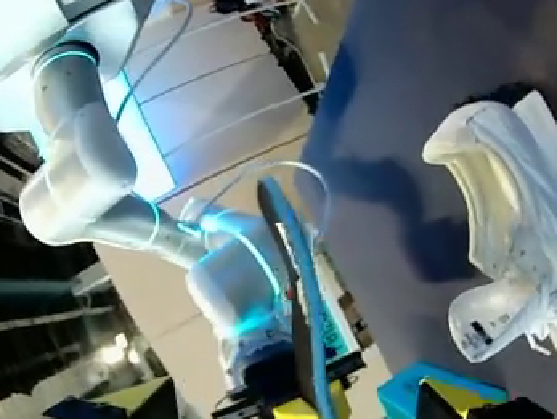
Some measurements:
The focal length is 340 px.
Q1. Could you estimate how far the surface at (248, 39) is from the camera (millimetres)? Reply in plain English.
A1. The z-distance from the camera to the surface at (248, 39) is 2578 millimetres.

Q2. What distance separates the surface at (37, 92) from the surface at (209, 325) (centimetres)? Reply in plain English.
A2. The distance of the surface at (37, 92) from the surface at (209, 325) is about 207.8 centimetres.

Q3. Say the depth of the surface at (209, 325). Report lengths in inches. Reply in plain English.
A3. In this image, the depth of the surface at (209, 325) is roughly 88.6 inches.

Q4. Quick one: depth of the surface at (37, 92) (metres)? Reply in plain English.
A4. The camera sees the surface at (37, 92) at a depth of 0.435 metres.

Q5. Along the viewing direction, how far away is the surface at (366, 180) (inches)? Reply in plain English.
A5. The surface at (366, 180) is at a depth of 25.7 inches.

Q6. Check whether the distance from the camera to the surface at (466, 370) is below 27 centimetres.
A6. nope

